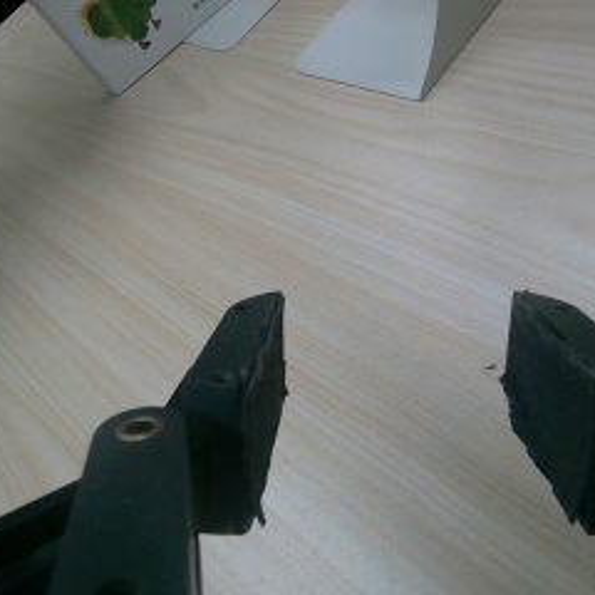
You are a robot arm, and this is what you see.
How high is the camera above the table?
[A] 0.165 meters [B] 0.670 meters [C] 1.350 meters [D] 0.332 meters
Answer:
A
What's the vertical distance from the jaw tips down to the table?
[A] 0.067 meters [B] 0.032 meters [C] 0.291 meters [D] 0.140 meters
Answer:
A
